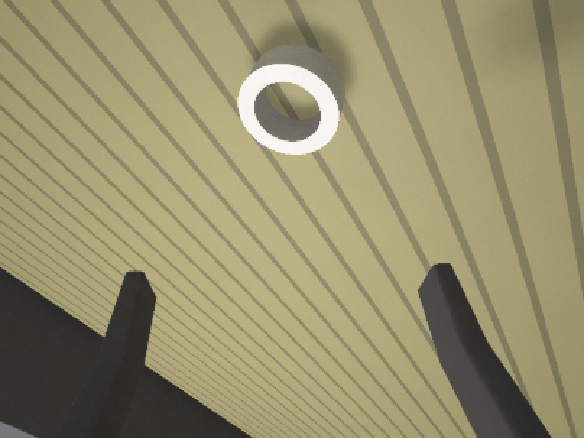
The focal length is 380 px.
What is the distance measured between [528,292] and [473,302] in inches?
1.38

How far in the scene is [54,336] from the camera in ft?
1.769

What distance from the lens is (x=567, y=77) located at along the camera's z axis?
156mm

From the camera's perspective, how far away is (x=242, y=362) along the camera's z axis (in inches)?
19.58

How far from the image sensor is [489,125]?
17.8cm

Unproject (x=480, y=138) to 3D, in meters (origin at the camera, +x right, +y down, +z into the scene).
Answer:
(0.088, -0.038, 0.184)

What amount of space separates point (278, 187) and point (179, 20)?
0.109 metres

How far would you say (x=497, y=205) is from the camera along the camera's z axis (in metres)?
0.212

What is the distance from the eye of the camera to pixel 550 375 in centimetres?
32.8

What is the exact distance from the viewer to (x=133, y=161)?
256mm

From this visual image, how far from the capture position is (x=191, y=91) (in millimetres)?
202

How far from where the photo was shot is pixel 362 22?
0.513 feet

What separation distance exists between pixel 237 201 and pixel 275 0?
13.5 centimetres

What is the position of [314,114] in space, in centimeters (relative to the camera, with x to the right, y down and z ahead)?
(1.1, -5.4, 19.5)

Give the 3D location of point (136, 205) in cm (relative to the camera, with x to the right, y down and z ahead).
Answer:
(-12.3, -1.1, 29.5)
